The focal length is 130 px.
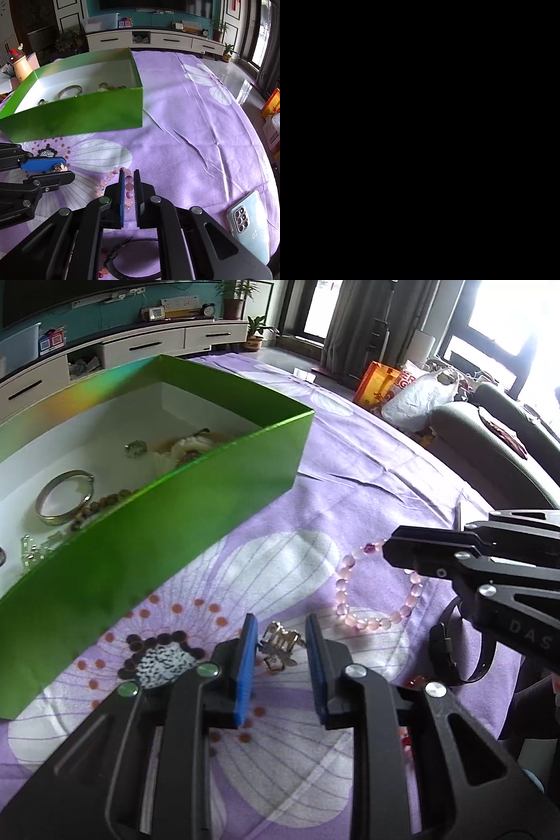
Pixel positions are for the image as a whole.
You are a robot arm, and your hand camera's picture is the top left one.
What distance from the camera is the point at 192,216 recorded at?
6.4 centimetres

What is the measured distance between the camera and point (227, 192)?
0.478ft

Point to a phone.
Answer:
(249, 224)

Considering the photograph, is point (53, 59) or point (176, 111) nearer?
point (176, 111)

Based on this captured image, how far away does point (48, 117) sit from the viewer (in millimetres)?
156

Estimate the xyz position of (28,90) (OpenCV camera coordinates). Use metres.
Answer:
(-0.283, -0.130, 0.229)

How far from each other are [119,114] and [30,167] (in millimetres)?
136

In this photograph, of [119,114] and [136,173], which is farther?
[119,114]

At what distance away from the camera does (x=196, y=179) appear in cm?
16.0

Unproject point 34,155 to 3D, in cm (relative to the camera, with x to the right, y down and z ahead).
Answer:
(-18.0, 2.8, 17.4)

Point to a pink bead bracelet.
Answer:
(128, 188)

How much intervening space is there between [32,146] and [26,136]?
0.073 ft

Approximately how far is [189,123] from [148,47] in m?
1.77

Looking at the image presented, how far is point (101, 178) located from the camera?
16.0 cm

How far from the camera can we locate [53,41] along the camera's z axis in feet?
7.41

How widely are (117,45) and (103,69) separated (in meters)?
1.57

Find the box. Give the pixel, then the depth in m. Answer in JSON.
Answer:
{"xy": [80, 116], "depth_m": 0.169}

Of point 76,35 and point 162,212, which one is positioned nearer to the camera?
point 162,212

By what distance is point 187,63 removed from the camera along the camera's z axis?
38.5 centimetres

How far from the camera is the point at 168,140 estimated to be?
19.6cm

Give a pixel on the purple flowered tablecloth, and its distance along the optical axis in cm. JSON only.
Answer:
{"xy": [186, 129], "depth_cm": 20.9}
